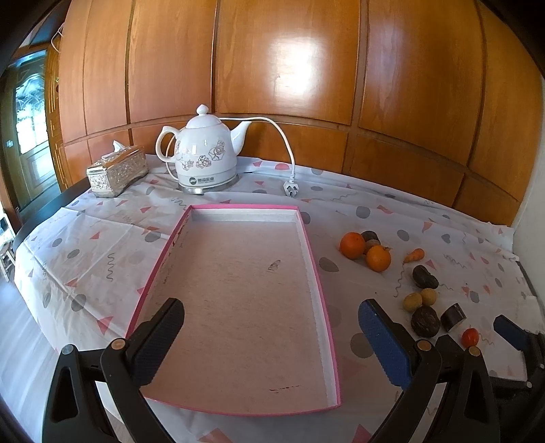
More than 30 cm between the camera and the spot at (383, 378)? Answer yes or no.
no
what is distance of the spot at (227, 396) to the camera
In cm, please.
That's 13.9 cm.
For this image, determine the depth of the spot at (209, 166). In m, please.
That's 0.413 m.
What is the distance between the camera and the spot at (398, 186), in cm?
Around 49.3 cm.
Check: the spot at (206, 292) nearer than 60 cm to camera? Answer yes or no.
yes
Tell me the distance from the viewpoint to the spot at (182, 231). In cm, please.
About 30.1 cm from the camera.
